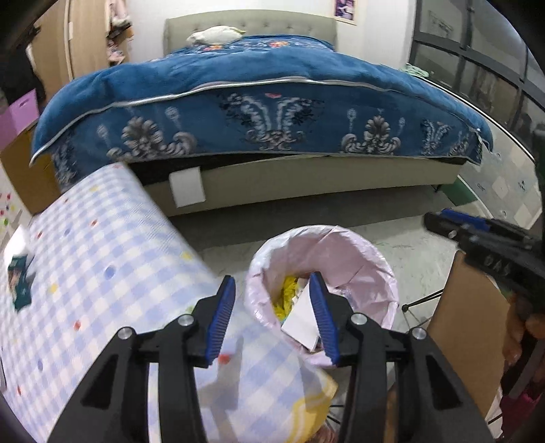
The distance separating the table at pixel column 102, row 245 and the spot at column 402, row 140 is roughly 76 centimetres.
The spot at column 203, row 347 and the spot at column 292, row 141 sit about 49 centimetres from each other.
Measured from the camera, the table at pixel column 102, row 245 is 18 centimetres away.
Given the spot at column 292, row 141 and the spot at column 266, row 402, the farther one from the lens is the spot at column 292, row 141.
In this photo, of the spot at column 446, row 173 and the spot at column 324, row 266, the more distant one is the spot at column 446, row 173.
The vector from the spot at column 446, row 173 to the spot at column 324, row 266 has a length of 89 centimetres.
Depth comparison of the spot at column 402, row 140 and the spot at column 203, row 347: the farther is the spot at column 402, row 140.
